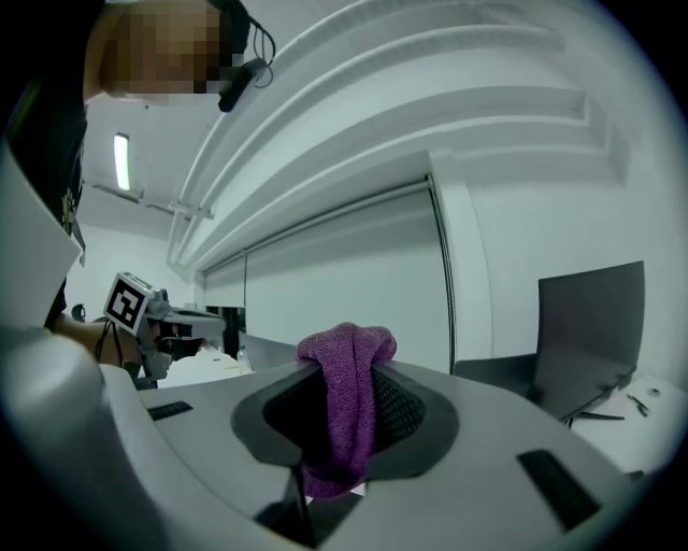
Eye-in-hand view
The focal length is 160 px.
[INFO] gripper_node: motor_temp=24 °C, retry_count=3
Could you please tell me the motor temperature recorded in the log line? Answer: The recorded motor temperature is 24 °C.
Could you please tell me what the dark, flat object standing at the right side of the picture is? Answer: A computer monitor
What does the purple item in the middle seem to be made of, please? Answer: Knit or woven fabric
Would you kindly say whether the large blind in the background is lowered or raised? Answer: The blind is lowered.
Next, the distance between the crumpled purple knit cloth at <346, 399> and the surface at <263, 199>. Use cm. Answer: ~135.6 cm
